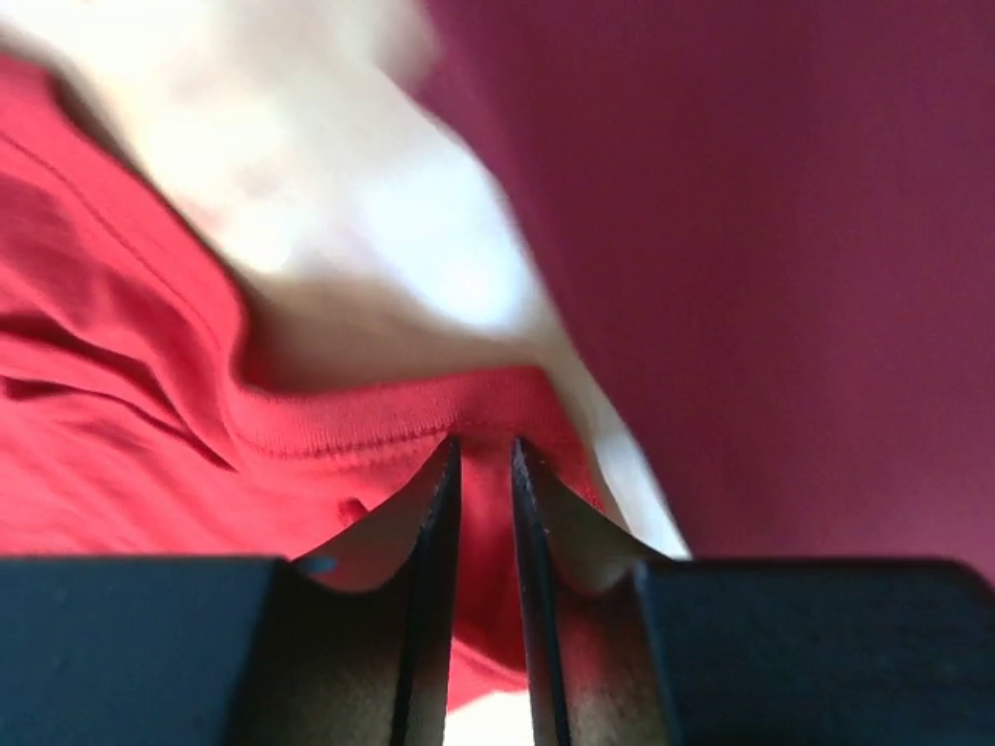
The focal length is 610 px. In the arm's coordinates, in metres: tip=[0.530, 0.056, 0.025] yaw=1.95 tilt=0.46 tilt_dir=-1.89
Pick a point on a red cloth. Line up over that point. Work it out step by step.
Red cloth: pixel (140, 443)
Going straight down, the gripper lands at: (486, 452)
Gap right in the image: about -0.105 m
Gap up in the image: about -0.016 m
Image right, in the arm's axes = (cos(yaw), sin(yaw)) = (cos(1.95), sin(1.95)) = (-0.370, 0.929)
Image up, in the arm's axes = (-sin(yaw), cos(yaw)) = (-0.929, -0.370)
Move = gap right * image right + gap up * image up = -0.105 * (-0.370, 0.929) + (-0.016) * (-0.929, -0.370) = (0.054, -0.092) m
New position = tip + move = (0.530, 0.056) + (0.054, -0.092) = (0.584, -0.036) m
Length of the move = sqrt(0.054^2 + (-0.092)^2) = 0.107 m
Lined up before the move (within 0.02 m)? 0.107 >= 0.02, so no
